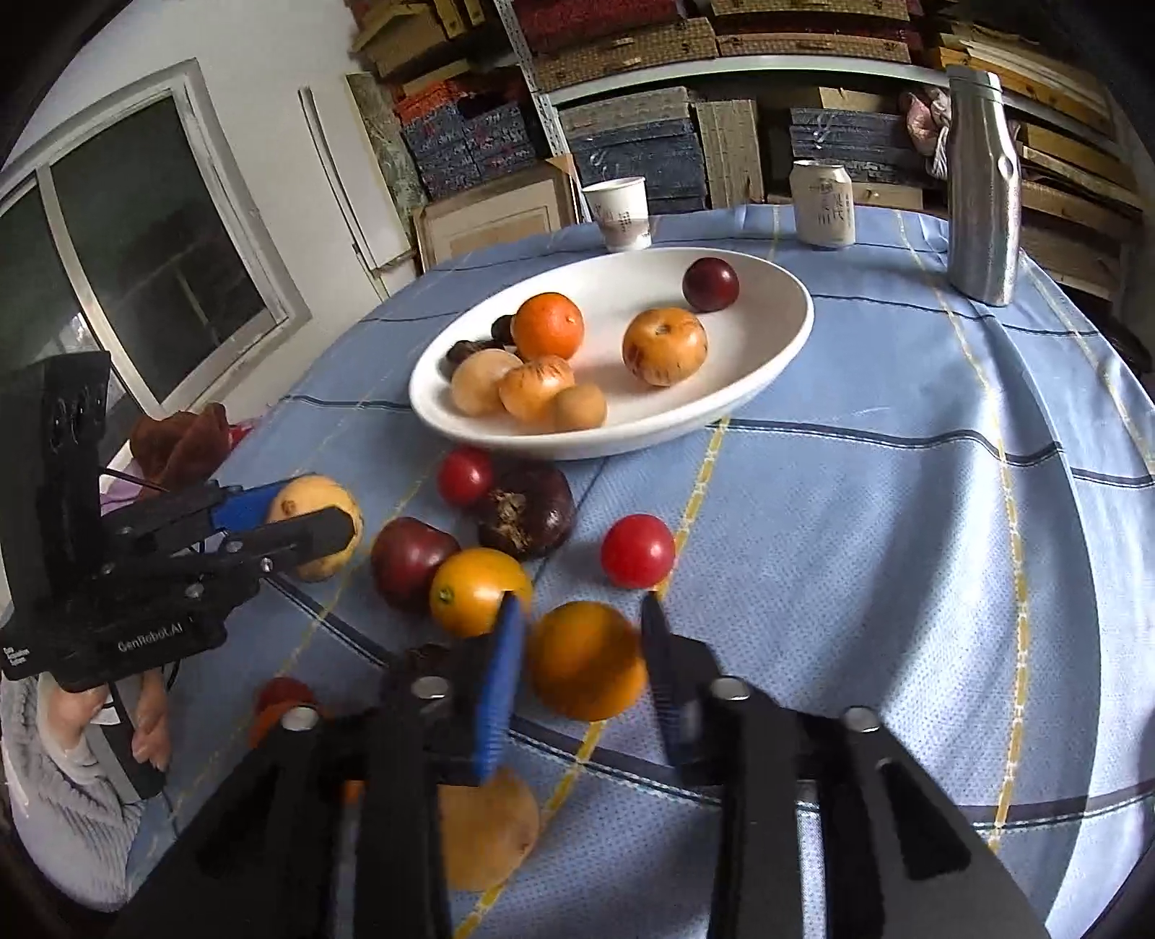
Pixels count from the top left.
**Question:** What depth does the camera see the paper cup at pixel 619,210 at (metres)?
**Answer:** I'd say 0.414 metres.

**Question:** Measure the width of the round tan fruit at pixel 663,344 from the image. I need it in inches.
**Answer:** Probably around 1.7 inches.

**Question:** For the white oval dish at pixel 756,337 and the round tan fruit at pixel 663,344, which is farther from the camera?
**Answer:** The white oval dish, by depth.

